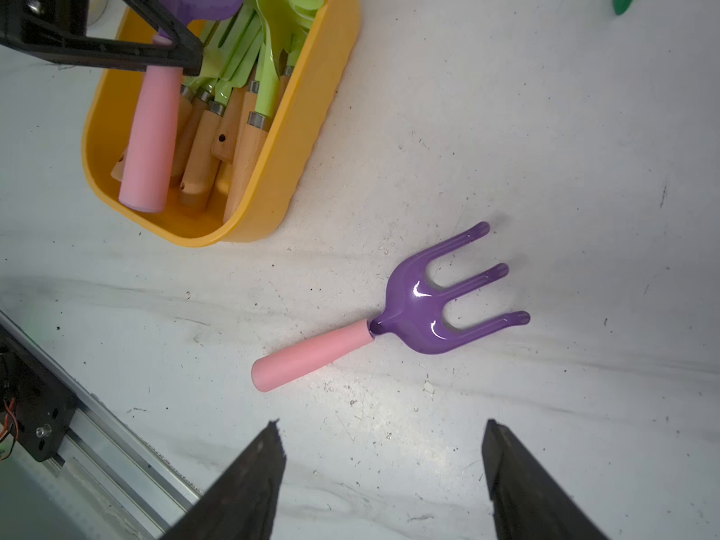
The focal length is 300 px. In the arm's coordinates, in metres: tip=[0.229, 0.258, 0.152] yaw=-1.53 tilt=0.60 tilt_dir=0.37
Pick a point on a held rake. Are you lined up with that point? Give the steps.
Held rake: at (150, 140)
Where the gripper would land if it went straight down: (426, 360)
Offset right in the picture ≈ -0.172 m
Offset up in the picture ≈ 0.139 m
Picture right, in the arm's axes = (cos(yaw), sin(yaw)) = (cos(-1.53), sin(-1.53)) = (0.041, -0.999)
Picture up, in the arm's axes = (-sin(yaw), cos(yaw)) = (0.999, 0.041)
Move = offset right × picture right + offset up × picture up = -0.172 × (0.041, -0.999) + 0.139 × (0.999, 0.041) = (0.132, 0.178) m
Target = tip + move = (0.229, 0.258) + (0.132, 0.178) = (0.361, 0.436) m
Length of the move = √(0.132² + 0.178²) = 0.222 m
Lined up (within 0.02 m)? 0.222 ≥ 0.02, so no
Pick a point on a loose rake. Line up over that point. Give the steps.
Loose rake: at (409, 304)
Where the gripper would land if it went straight down: (426, 360)
Offset right in the picture ≈ -0.011 m
Offset up in the picture ≈ 0.039 m
Picture right, in the arm's axes = (cos(yaw), sin(yaw)) = (cos(-1.53), sin(-1.53)) = (0.041, -0.999)
Picture up, in the arm's axes = (-sin(yaw), cos(yaw)) = (0.999, 0.041)
Move = offset right × picture right + offset up × picture up = -0.011 × (0.041, -0.999) + 0.039 × (0.999, 0.041) = (0.039, 0.013) m
Target = tip + move = (0.229, 0.258) + (0.039, 0.013) = (0.268, 0.271) m
Length of the move = √(0.039² + 0.013²) = 0.041 m
Lined up already (within 0.02 m)? 0.041 ≥ 0.02, so no
